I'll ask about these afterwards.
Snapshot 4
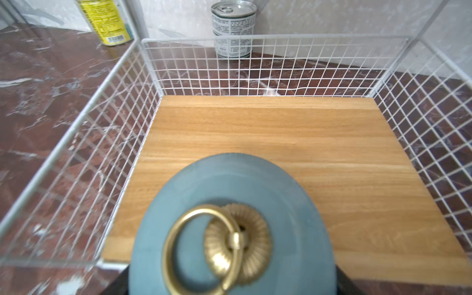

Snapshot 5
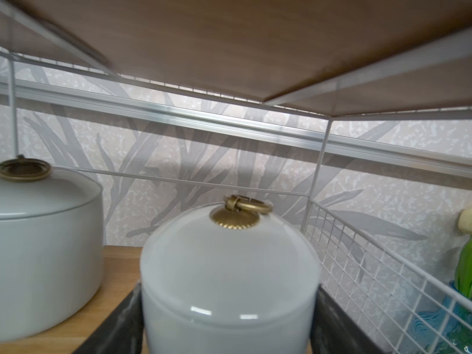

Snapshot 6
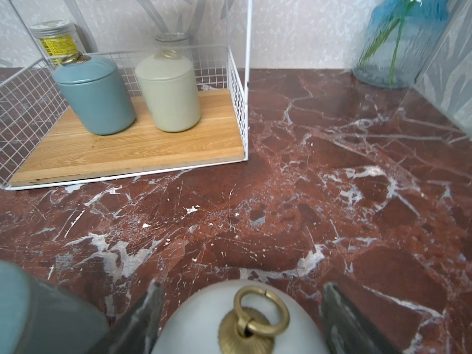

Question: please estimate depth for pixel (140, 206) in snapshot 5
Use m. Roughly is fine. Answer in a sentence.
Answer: Its depth is about 0.42 m.

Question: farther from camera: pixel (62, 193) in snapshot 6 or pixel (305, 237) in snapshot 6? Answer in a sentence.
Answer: The farther one is pixel (62, 193) in snapshot 6.

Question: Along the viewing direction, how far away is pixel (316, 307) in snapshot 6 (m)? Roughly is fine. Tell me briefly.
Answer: Depth: 0.16 m.

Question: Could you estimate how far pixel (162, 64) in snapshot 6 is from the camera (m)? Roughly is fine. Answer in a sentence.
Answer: That's 0.25 m.

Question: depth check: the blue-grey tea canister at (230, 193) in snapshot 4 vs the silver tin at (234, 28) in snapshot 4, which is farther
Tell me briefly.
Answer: The silver tin.

